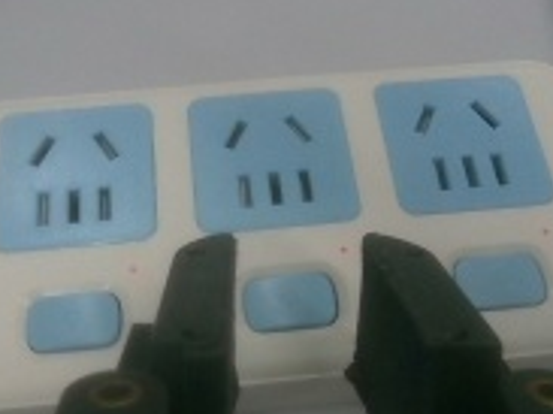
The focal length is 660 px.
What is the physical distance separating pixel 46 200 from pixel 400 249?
0.078m

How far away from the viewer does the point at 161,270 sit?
131 mm

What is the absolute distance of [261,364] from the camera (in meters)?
0.124

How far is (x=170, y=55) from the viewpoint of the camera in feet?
0.645

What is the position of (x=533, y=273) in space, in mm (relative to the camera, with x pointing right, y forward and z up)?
(52, 134, -14)

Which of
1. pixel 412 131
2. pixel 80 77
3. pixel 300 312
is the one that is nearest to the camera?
pixel 300 312

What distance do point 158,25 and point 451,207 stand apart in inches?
4.35

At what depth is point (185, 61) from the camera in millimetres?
196

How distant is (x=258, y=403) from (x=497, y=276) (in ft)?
0.183

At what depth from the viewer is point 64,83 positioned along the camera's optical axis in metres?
0.190

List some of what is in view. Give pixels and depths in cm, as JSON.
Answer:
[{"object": "strip", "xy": [206, 155], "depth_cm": 14.3}]

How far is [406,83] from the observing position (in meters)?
0.155

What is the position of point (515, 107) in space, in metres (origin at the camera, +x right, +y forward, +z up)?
(0.054, 0.153, 0.022)

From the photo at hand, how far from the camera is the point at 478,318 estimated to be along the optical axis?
7.8cm

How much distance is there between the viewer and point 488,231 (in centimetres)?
13.8

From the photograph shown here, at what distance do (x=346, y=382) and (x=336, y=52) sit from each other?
0.107m

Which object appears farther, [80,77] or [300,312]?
[80,77]

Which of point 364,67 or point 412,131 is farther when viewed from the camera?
point 364,67
